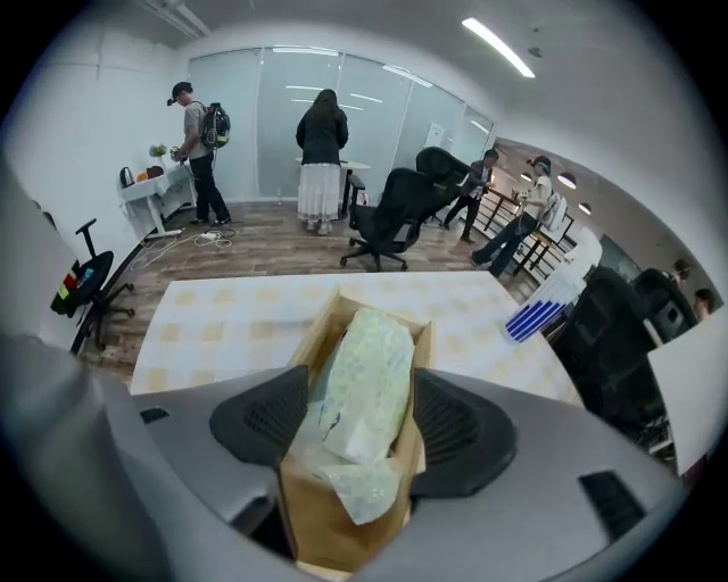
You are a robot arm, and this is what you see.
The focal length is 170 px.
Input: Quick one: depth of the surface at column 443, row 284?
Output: 0.37 meters
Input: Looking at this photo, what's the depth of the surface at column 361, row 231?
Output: 1.32 meters
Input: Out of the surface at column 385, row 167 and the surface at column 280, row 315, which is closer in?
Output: The surface at column 280, row 315
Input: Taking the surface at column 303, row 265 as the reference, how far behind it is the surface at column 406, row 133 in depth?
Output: 0.69 meters
